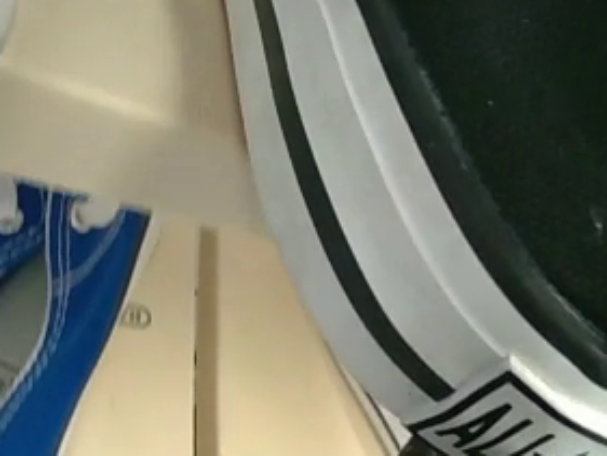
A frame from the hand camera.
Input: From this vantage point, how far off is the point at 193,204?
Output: Close to 5.7 inches.
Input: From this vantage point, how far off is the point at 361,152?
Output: Close to 4.0 inches.
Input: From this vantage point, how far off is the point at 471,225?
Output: Close to 3.5 inches.
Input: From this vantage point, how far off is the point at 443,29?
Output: Close to 3.8 inches.
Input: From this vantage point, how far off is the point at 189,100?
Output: Close to 5.3 inches.
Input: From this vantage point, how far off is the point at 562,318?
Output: Close to 3.3 inches.
